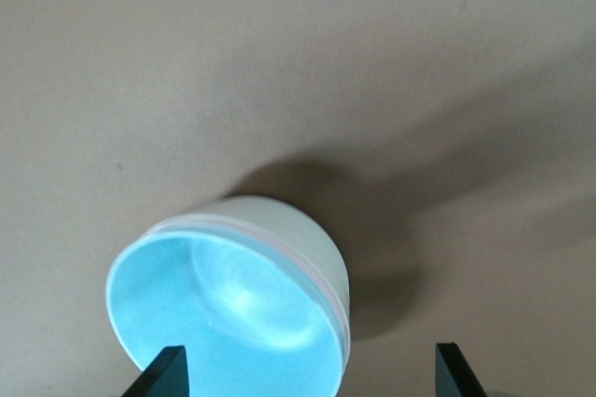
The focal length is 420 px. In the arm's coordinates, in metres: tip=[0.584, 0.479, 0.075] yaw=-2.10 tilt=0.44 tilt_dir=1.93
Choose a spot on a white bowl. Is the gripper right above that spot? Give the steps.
White bowl: pixel (277, 227)
Going straight down, the gripper lands at: (329, 312)
Error right in the image ≈ -0.026 m
Error up in the image ≈ 0.032 m
Image right, in the arm's axes = (cos(yaw), sin(yaw)) = (cos(-2.10), sin(-2.10)) = (-0.505, -0.863)
Image up, in the arm's axes = (-sin(yaw), cos(yaw)) = (0.863, -0.505)
Move = error right · image right + error up · image up = -0.026 · (-0.505, -0.863) + 0.032 · (0.863, -0.505) = (0.041, 0.006) m
Goal = tip + move = (0.584, 0.479) + (0.041, 0.006) = (0.625, 0.485) m
Distance to move = √(0.041² + 0.006²) = 0.041 m
Lined up (within 0.02 m)? 0.041 ≥ 0.02, so no
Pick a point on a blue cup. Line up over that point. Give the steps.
Blue cup: pixel (315, 268)
Going straight down, the gripper lands at: (329, 312)
Error right in the image ≈ -0.008 m
Error up in the image ≈ 0.019 m
Image right, in the arm's axes = (cos(yaw), sin(yaw)) = (cos(-2.10), sin(-2.10)) = (-0.505, -0.863)
Image up, in the arm's axes = (-sin(yaw), cos(yaw)) = (0.863, -0.505)
Move = error right · image right + error up · image up = -0.008 · (-0.505, -0.863) + 0.019 · (0.863, -0.505) = (0.020, -0.003) m
Goal = tip + move = (0.584, 0.479) + (0.020, -0.003) = (0.604, 0.476) m
Distance to move = √(0.020² + (-0.003)²) = 0.02022 m
Lined up before the move (within 0.02 m)? 0.02022 ≥ 0.02, so no
